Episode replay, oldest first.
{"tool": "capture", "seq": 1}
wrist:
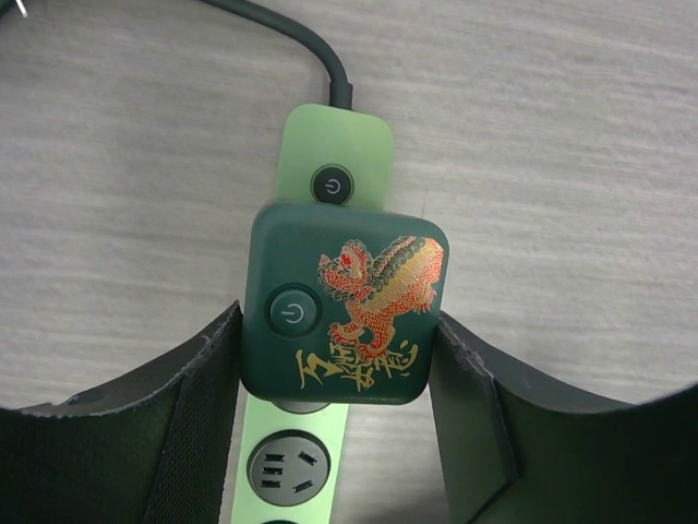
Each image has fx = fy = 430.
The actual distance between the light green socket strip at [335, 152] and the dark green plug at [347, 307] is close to 7.1cm.
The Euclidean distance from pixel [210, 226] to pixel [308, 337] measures 10.5cm.
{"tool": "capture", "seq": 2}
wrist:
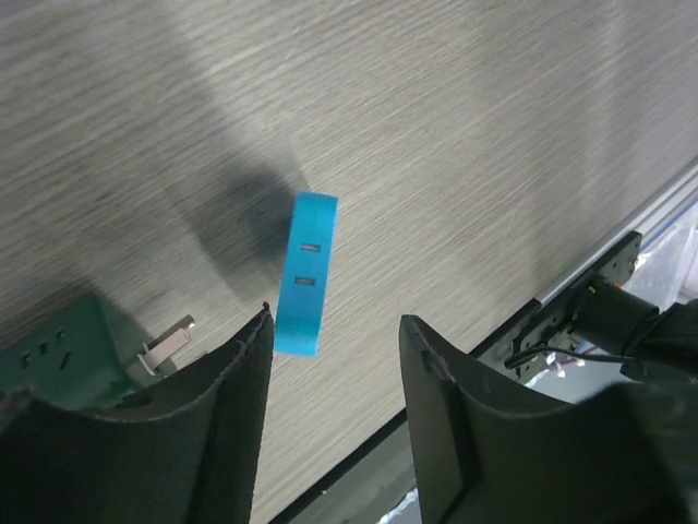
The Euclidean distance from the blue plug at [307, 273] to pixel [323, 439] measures 18.7cm.
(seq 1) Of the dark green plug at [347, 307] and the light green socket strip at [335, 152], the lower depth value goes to the dark green plug.
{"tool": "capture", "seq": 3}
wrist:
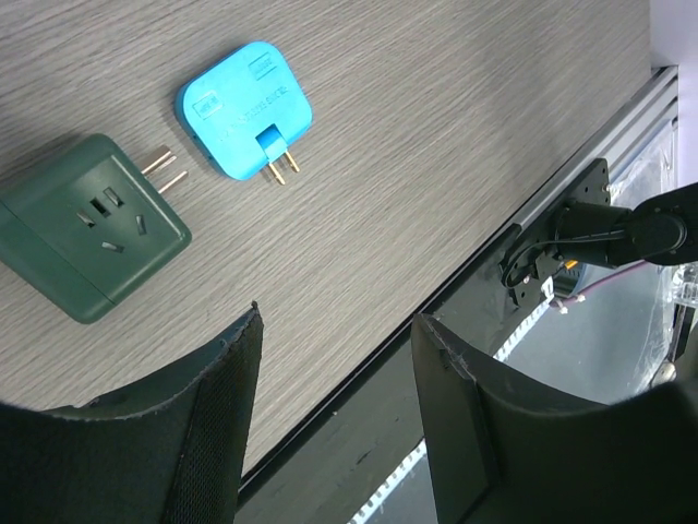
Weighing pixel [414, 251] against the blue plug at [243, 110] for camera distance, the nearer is the blue plug at [243, 110].
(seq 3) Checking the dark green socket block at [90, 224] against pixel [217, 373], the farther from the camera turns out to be the dark green socket block at [90, 224].
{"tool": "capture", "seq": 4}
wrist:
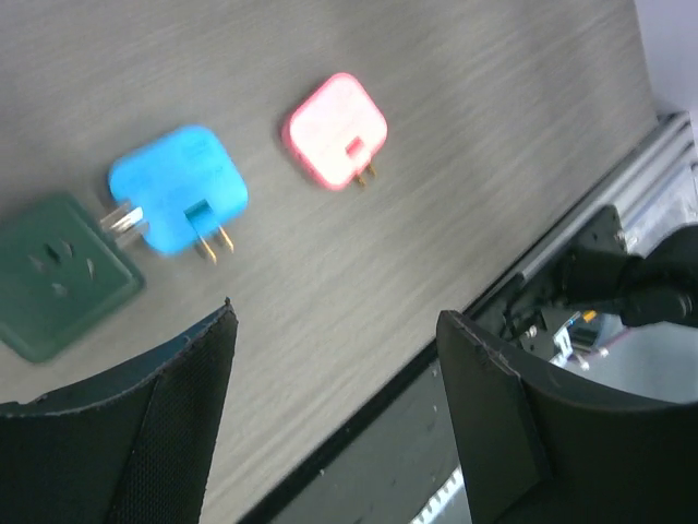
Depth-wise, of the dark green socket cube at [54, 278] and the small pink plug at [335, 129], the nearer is the dark green socket cube.
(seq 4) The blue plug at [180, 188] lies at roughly 23.7cm from the camera.
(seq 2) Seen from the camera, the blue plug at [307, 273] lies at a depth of 15.9cm.
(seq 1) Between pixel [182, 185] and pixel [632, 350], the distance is 25.3cm.
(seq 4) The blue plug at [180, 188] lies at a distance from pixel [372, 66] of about 16.7cm.
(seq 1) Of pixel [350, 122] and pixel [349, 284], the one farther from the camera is pixel [350, 122].
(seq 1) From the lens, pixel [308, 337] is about 12.2cm away.
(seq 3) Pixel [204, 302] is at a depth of 25.4cm.
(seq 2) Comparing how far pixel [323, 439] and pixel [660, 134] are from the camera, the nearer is pixel [323, 439].
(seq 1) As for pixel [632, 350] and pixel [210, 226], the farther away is pixel [632, 350].
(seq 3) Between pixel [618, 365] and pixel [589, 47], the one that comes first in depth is pixel [589, 47].
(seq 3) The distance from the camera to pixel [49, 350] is 21.2cm.
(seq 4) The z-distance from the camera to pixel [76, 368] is 23.3cm.
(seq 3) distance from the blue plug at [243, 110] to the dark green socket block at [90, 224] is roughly 10.2cm
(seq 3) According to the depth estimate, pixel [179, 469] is 7.0cm from the camera.
